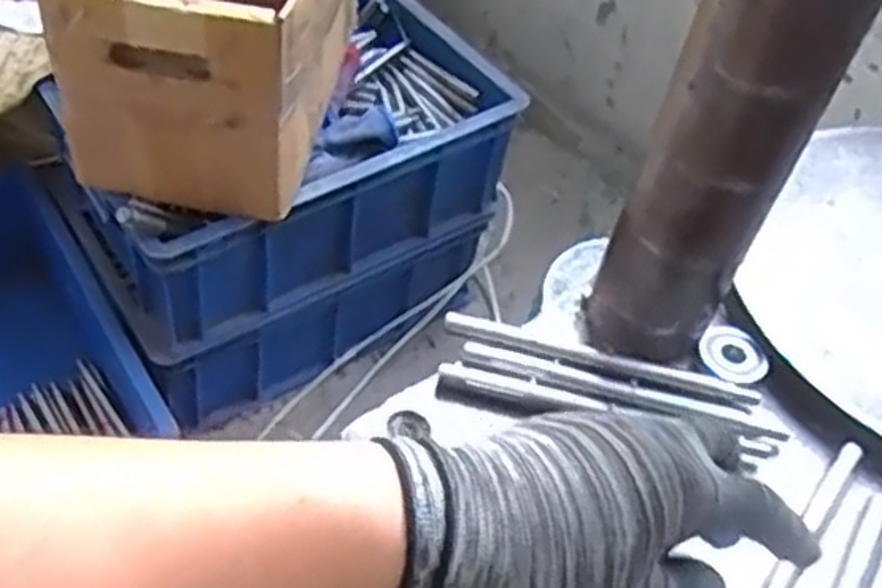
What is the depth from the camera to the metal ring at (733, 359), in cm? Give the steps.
Edge pixels: (698, 356), (767, 357)
Real size across the view ≈ 3.6 cm
Apparent size = √((767 - 698)² + (357 - 356)²) = 69 px
Focal length ≈ 970 px
Distance = focal length · real size / apparent size = 970 · 3.6 / 69 = 50.6 cm
